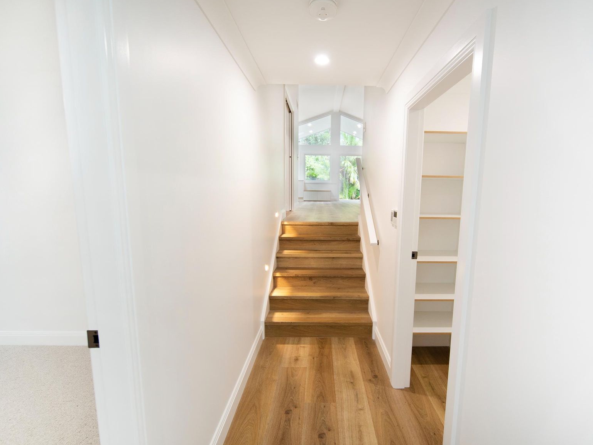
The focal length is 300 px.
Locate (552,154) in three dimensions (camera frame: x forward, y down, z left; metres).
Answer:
(0.69, -0.17, -0.64)

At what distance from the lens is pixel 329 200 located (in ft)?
33.9

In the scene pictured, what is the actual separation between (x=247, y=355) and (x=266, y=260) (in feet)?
3.48

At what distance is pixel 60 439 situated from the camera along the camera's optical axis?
1743mm

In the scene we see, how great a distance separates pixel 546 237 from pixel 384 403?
1.80 m

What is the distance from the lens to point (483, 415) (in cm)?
97

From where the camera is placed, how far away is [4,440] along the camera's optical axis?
176 cm

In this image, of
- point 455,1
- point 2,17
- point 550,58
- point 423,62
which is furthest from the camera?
point 2,17

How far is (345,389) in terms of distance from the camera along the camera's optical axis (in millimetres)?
2175

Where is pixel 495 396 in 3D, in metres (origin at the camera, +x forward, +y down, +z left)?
(0.90, 0.57, -0.65)

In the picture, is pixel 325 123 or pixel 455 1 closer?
pixel 455 1

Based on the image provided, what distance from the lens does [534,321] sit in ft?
2.43

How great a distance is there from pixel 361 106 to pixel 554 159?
9.05m

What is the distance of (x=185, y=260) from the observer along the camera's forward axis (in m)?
1.31

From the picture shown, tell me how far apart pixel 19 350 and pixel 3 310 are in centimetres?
39

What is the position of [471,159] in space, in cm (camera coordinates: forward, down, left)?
(107, -23, -66)

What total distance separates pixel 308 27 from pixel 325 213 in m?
3.92

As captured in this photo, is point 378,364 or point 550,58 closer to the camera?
point 550,58

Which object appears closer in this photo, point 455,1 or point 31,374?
point 455,1

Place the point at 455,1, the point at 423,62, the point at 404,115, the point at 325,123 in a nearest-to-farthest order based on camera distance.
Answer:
the point at 455,1
the point at 423,62
the point at 404,115
the point at 325,123

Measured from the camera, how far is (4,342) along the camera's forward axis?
2.90 meters

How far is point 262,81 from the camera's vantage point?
270 cm

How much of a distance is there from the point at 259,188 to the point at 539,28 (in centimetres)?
227
